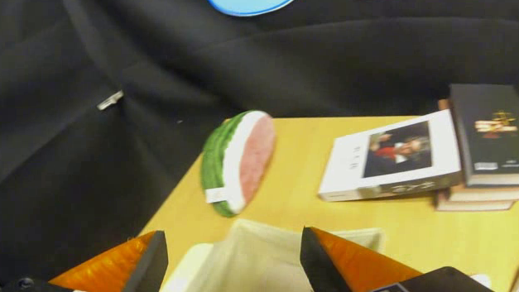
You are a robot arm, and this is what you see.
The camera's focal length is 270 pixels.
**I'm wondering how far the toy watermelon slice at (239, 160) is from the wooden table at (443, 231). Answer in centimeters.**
45.5 centimeters

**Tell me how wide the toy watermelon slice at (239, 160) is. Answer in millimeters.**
158 millimeters

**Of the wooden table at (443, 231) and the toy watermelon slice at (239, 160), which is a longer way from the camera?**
the toy watermelon slice

